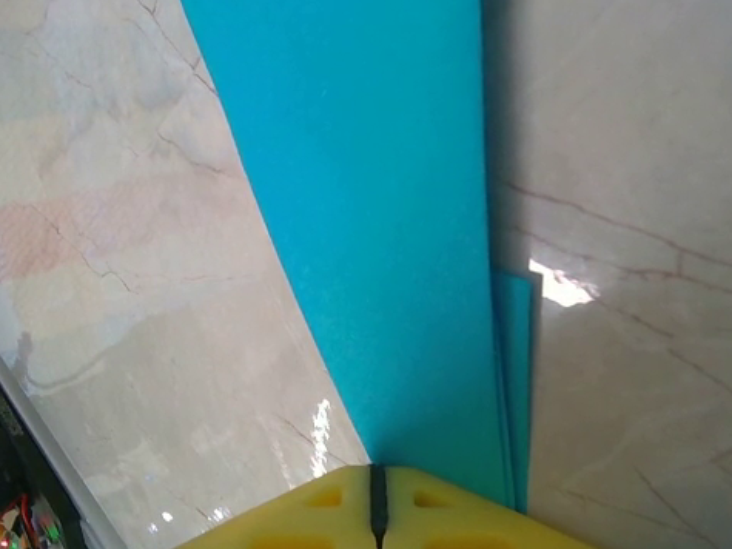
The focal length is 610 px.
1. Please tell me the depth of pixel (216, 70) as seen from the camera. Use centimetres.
8.9 cm.
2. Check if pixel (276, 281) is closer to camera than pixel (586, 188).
Nope.
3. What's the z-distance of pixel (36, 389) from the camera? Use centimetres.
31.3 cm.
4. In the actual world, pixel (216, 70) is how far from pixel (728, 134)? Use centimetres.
6.9 cm.
